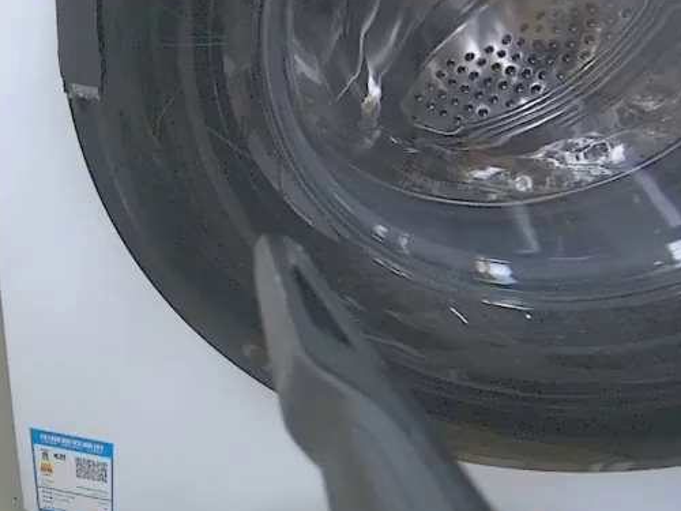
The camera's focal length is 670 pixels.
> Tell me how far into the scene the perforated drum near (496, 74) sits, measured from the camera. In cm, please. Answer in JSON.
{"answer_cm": 40.8}
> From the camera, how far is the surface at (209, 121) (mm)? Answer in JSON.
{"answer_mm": 342}
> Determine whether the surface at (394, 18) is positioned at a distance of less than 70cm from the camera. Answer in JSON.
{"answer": true}
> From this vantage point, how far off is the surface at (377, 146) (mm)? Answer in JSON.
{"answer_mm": 413}
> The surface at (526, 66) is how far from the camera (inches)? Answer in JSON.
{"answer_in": 16.0}
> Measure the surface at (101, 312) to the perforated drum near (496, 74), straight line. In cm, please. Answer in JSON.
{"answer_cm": 27.8}
